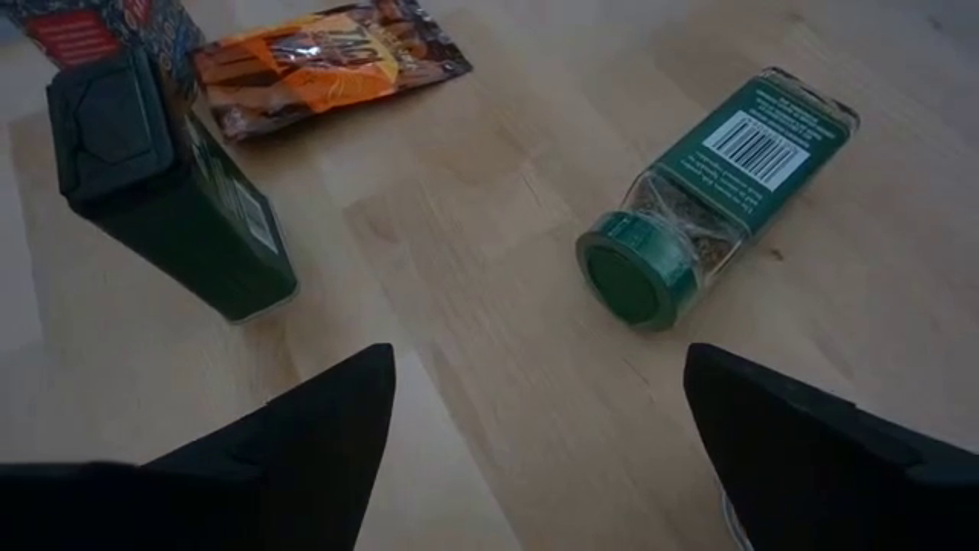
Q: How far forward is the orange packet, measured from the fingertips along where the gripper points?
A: I'd say 16.8 cm.
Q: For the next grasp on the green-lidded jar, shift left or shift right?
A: Easy: right.
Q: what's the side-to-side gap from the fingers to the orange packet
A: About 9.0 cm to the left, I think.
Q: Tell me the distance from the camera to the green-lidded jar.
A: Maybe 16.8 cm.
